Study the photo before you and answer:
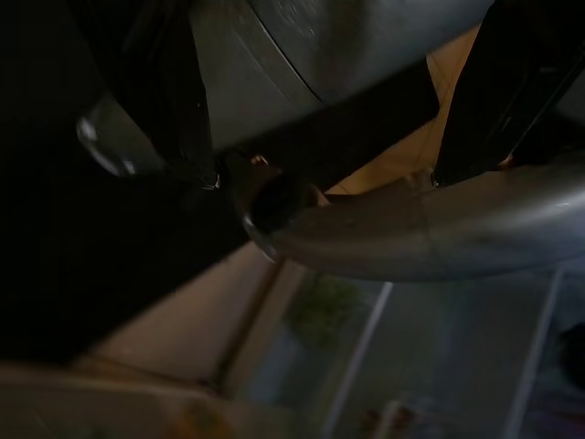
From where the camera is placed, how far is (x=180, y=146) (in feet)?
0.285

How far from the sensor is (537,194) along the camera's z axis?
194mm

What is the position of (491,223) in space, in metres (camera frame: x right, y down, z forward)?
(0.115, -0.003, 0.209)

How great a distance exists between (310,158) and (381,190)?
0.578m

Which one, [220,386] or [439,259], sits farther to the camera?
[220,386]

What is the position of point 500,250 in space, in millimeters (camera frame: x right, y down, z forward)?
(123, 13, 214)

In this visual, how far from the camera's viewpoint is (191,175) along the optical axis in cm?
10.4

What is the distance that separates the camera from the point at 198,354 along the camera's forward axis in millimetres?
803

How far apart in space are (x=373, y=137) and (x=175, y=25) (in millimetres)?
951

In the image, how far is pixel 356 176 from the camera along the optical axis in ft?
3.094

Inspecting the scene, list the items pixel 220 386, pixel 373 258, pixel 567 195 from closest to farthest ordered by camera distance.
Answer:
pixel 567 195
pixel 373 258
pixel 220 386

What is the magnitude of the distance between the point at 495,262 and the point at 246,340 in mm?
676

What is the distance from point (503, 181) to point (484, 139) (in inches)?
5.64

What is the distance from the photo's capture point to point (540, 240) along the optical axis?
0.199 m

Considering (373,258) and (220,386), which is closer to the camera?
(373,258)

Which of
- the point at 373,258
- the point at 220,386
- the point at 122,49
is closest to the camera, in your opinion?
the point at 122,49

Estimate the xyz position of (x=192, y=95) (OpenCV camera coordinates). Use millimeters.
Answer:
(-23, -30, 80)

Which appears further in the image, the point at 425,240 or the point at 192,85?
the point at 425,240

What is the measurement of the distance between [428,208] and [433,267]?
0.042 m

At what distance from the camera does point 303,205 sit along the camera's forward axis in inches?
13.41

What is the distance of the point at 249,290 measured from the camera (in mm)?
828

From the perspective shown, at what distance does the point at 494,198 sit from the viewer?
0.209m
